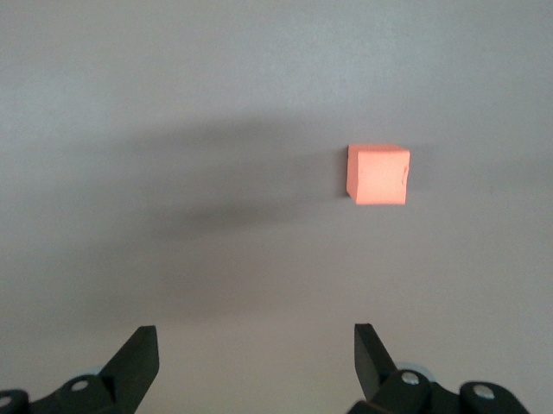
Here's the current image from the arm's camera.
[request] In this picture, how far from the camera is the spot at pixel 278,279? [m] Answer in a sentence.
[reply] Measured from the camera, the spot at pixel 278,279 is 0.50 m away.
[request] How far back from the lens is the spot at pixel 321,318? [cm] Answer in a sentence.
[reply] The z-distance from the camera to the spot at pixel 321,318 is 52 cm.
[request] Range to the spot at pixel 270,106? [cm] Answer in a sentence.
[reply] The camera is separated from the spot at pixel 270,106 by 42 cm.
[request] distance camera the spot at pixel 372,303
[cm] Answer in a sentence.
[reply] The spot at pixel 372,303 sits 51 cm from the camera.
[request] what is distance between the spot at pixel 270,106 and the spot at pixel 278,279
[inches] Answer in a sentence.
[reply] Taking depth into account, the spot at pixel 270,106 and the spot at pixel 278,279 are 10 in apart.
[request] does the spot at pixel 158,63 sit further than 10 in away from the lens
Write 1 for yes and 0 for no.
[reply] 1
